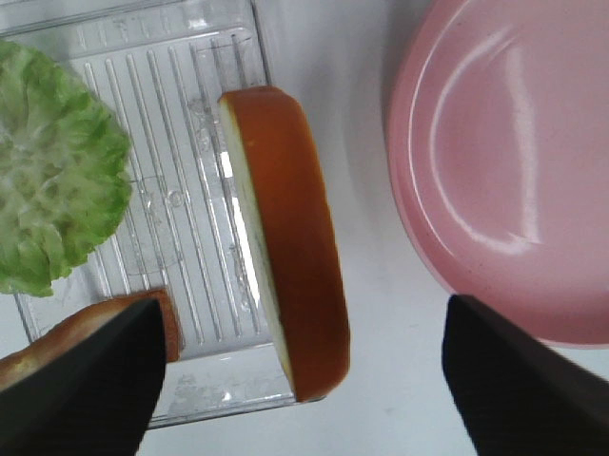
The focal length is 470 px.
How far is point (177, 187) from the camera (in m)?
0.253
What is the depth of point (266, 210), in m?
0.116
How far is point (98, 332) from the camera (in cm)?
9.9
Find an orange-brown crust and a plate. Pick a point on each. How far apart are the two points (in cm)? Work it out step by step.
Orange-brown crust: pixel (271, 121), depth ≈ 12.2 cm
Plate: pixel (498, 128), depth ≈ 24.3 cm
Difference across the image ≈ 11.0 cm
Depth difference = 24.3 - 12.2 = 12.1 cm
Total distance = sqrt(difference across the image^2 + depth difference^2) = sqrt(11.0^2 + 12.1^2) = 16.4 cm
